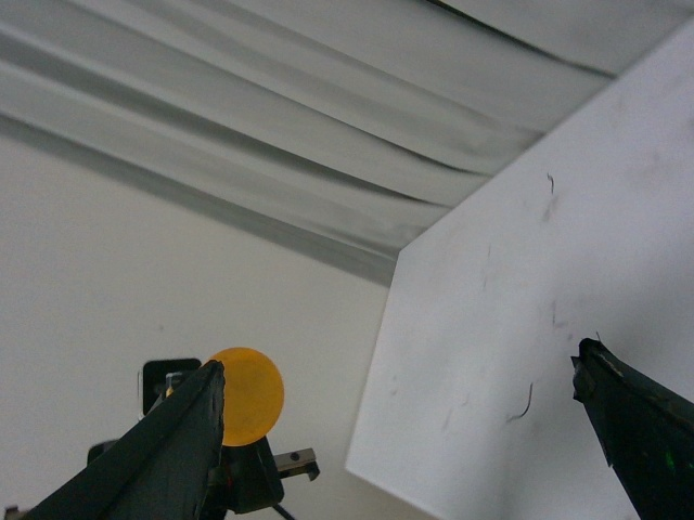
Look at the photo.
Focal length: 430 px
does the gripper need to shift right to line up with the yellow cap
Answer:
no
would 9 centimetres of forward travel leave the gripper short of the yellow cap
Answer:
no
